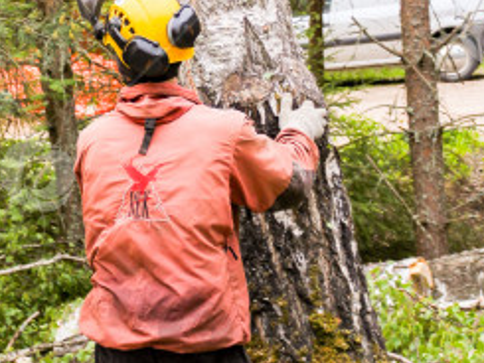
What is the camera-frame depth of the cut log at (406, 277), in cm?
644.5
